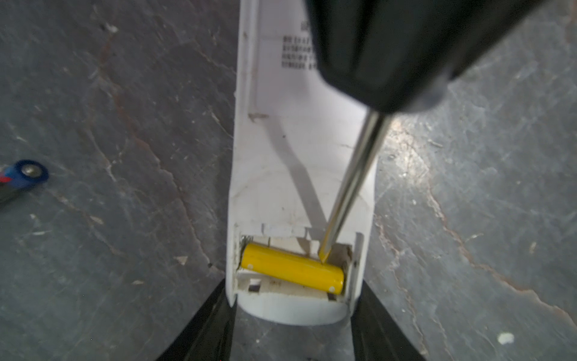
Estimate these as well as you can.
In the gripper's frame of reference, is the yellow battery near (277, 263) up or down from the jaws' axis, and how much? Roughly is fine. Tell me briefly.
Roughly 2 cm up.
